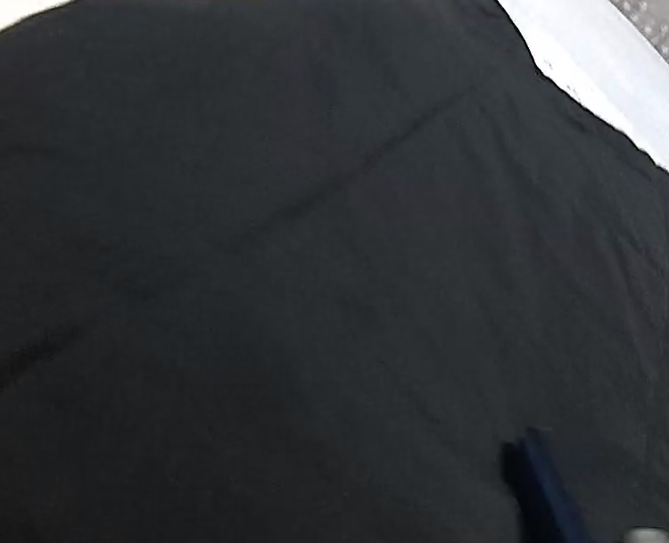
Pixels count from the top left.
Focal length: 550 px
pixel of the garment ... (235, 313)
